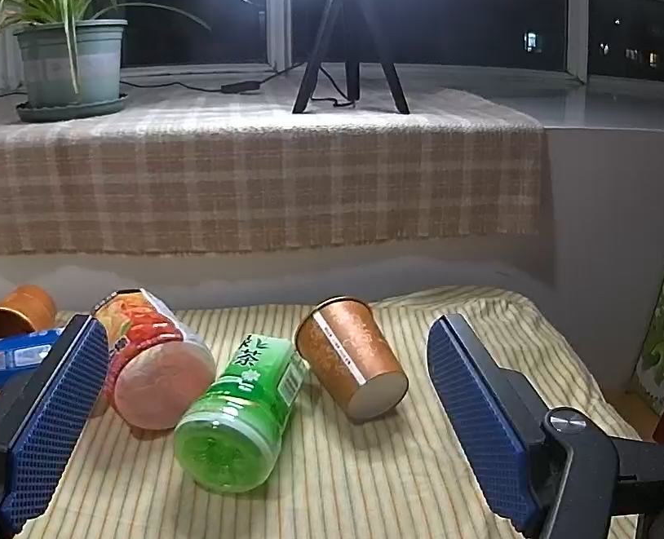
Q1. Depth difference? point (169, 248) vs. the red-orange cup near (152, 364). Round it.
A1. 7 inches

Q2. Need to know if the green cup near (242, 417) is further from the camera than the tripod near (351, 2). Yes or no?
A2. No

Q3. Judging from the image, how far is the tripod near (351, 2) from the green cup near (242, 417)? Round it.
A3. 17 inches

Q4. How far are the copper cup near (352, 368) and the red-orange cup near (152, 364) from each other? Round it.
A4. 5 inches

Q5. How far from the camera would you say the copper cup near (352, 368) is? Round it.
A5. 14 inches

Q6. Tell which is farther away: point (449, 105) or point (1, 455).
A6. Point (449, 105)

